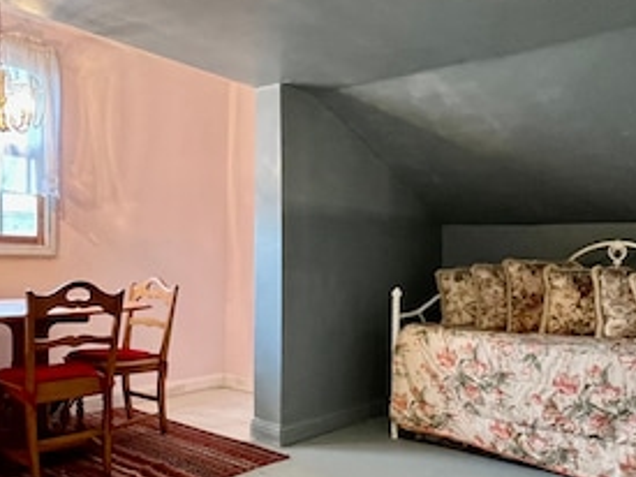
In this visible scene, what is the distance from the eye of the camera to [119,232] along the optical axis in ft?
14.5

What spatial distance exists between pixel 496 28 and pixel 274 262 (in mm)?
1683

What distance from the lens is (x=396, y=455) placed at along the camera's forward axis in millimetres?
3263

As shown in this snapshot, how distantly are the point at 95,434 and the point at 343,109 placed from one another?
2.21 meters

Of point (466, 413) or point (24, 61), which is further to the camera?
point (24, 61)

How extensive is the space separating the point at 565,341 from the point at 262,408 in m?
1.72

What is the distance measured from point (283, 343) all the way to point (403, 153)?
141 cm

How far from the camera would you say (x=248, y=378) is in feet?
16.3

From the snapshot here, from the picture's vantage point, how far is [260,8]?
253cm

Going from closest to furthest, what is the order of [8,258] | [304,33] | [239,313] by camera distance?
[304,33], [8,258], [239,313]

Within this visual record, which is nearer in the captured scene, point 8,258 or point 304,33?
point 304,33

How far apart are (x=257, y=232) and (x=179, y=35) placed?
3.85 feet

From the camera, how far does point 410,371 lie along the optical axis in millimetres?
3481

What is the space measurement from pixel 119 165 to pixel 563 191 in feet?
9.72

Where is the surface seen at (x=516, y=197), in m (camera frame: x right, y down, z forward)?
(1.28, -0.24, 3.89)

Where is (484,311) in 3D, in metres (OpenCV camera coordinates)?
(1.01, 0.45, 3.62)

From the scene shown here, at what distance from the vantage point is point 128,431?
12.3 ft

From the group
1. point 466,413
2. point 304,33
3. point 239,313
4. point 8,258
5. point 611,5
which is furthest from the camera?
point 239,313

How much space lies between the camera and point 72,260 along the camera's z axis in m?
4.19

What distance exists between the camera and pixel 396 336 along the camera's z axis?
3.58 meters

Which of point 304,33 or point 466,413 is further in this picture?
point 466,413

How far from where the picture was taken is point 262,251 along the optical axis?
3.58m

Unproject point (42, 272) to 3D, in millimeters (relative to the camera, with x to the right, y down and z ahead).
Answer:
(-1752, 235, 4056)
